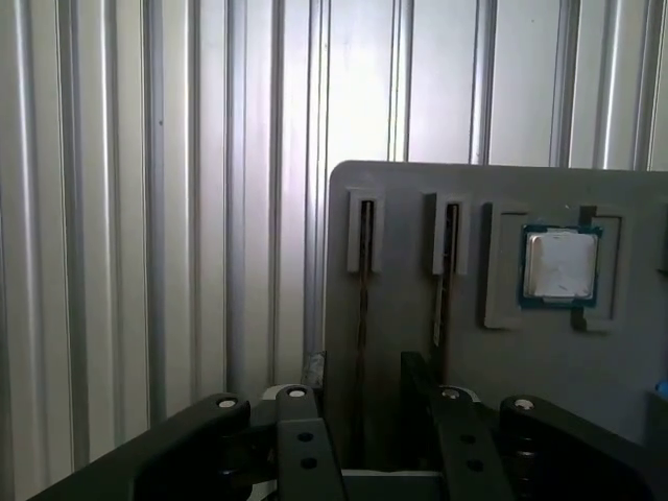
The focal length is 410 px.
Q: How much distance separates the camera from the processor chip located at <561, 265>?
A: 18.3 cm
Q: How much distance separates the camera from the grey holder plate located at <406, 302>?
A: 19.4 cm
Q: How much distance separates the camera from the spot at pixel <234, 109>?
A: 19.7 cm
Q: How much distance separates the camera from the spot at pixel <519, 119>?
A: 19.6 cm
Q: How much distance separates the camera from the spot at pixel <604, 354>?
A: 19.8 cm
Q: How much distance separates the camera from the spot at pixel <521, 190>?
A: 18.9 cm
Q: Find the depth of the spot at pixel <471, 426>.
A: 9.5 cm
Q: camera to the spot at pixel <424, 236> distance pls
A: 19.0 cm
